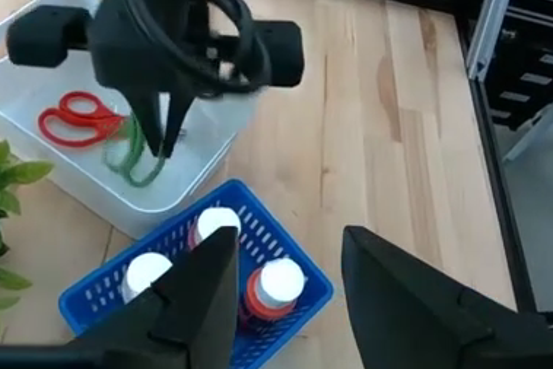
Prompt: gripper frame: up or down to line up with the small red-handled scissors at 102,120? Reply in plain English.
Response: In the end effector's frame, the vertical direction toward the small red-handled scissors at 102,120 is down.

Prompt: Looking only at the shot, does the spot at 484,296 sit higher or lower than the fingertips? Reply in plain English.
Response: The spot at 484,296 is lower in the shot.

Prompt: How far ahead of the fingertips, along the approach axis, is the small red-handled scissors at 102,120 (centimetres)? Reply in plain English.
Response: For the fingertips to be even with the small red-handled scissors at 102,120, the arm must advance 29.6 cm.

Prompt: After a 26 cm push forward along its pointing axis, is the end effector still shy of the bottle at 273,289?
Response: no

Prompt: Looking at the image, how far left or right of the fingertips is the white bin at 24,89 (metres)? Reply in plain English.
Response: The side-to-side move that centers the gripper on the white bin at 24,89 is 0.203 m left.

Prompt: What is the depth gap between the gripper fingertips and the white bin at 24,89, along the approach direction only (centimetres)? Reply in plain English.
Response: In the gripper's forward direction, the gap from the tips to the white bin at 24,89 measures 29.9 cm.

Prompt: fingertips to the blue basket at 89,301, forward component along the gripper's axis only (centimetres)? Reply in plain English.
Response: The along-axis distance from the fingertips to the blue basket at 89,301 works out to 15.8 cm.

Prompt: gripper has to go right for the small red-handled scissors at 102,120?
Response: no

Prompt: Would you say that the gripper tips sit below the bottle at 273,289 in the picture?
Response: No.

